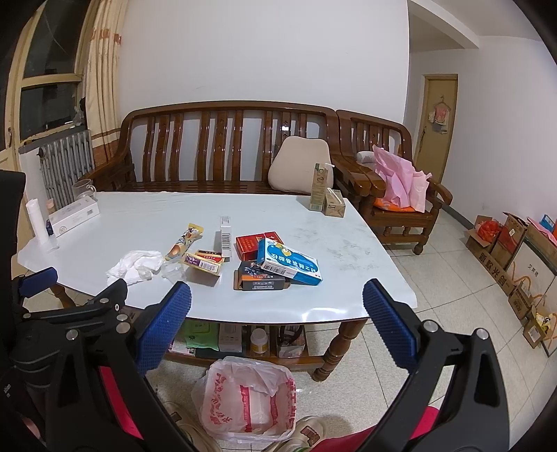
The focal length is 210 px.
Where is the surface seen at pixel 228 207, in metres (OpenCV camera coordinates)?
(-0.146, -0.044, 0.603)

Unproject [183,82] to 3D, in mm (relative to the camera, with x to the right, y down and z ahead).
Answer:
(-705, -1033, 1206)

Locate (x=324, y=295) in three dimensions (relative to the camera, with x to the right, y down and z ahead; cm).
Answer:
(7.7, 12.2, 34.3)

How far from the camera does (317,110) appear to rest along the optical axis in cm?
135.5

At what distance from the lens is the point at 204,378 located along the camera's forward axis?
0.417 metres

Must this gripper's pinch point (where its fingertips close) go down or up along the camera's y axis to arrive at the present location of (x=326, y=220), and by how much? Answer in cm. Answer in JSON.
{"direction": "up", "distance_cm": 4.2}

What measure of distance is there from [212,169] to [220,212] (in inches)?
38.36

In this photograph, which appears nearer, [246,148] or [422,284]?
[422,284]

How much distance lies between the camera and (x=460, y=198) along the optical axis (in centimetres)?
191.7

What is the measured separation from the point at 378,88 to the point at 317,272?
5.486 feet

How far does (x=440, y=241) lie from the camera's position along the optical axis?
1502 mm

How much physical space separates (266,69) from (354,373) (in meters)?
1.808

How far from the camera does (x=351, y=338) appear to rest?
441 millimetres

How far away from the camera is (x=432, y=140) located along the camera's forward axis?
2.371 m

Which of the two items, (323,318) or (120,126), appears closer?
(323,318)

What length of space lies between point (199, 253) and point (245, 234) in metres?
0.133

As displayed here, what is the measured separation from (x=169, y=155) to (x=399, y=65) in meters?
2.001

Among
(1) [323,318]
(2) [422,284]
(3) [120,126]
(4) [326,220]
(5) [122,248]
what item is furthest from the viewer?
(3) [120,126]

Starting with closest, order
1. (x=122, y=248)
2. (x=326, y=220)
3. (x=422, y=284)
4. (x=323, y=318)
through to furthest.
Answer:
1. (x=323, y=318)
2. (x=122, y=248)
3. (x=326, y=220)
4. (x=422, y=284)

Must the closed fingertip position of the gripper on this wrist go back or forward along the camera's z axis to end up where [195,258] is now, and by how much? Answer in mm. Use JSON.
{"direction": "forward", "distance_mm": 171}

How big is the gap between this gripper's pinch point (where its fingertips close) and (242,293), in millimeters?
229

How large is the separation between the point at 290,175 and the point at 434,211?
0.986 metres

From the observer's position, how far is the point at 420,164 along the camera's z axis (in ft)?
8.959

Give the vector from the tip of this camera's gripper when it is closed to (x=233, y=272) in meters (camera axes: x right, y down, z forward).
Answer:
(-0.085, 0.053, 0.247)

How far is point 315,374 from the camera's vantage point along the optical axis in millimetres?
593

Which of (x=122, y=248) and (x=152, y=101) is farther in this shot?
(x=152, y=101)

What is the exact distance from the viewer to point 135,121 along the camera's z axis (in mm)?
1264
